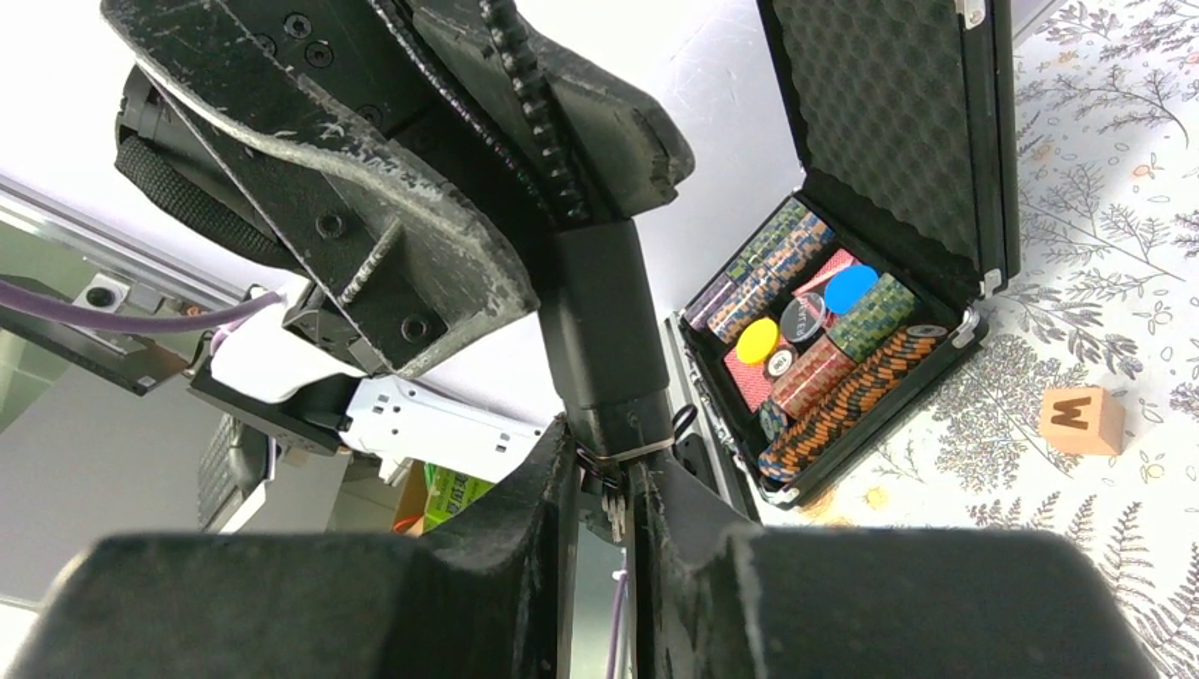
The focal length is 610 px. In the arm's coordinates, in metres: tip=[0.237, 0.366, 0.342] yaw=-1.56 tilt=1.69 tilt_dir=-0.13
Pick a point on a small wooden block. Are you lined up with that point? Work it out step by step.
Small wooden block: at (1080, 410)
Spot straight below the gripper: (602, 421)
Offset right in the picture ≈ 0.064 m
Offset up in the picture ≈ 0.136 m
Picture right, in the arm's axes = (cos(yaw), sin(yaw)) = (cos(-1.56), sin(-1.56)) = (0.011, -1.000)
Picture up, in the arm's axes = (-sin(yaw), cos(yaw)) = (1.000, 0.011)
Move = offset right × picture right + offset up × picture up = 0.064 × (0.011, -1.000) + 0.136 × (1.000, 0.011) = (0.137, -0.063) m
Target = tip + move = (0.237, 0.366) + (0.137, -0.063) = (0.374, 0.303) m
Distance to move = √(0.137² + (-0.063)²) = 0.151 m
Lined up (within 0.02 m)? 0.151 ≥ 0.02, so no
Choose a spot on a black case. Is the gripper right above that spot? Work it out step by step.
Black case: at (892, 67)
Spot straight below the gripper: (602, 421)
Offset right in the picture ≈ 0.119 m
Offset up in the picture ≈ 0.336 m
Picture right, in the arm's axes = (cos(yaw), sin(yaw)) = (cos(-1.56), sin(-1.56)) = (0.011, -1.000)
Picture up, in the arm's axes = (-sin(yaw), cos(yaw)) = (1.000, 0.011)
Move = offset right × picture right + offset up × picture up = 0.119 × (0.011, -1.000) + 0.336 × (1.000, 0.011) = (0.337, -0.115) m
Target = tip + move = (0.237, 0.366) + (0.337, -0.115) = (0.574, 0.251) m
Distance to move = √(0.337² + (-0.115)²) = 0.356 m
Lined up (within 0.02 m)? 0.356 ≥ 0.02, so no
